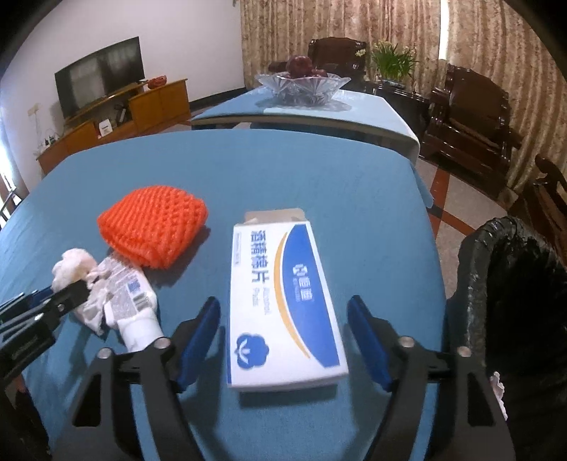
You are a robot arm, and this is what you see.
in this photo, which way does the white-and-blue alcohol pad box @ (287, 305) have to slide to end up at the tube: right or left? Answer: left
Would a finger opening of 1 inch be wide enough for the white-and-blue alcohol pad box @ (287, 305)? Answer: no
